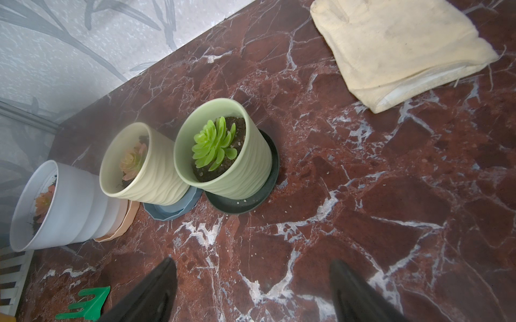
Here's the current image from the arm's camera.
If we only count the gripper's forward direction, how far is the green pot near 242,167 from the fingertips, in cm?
roughly 10.4 cm
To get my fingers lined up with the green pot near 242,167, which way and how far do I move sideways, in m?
left 0.011 m
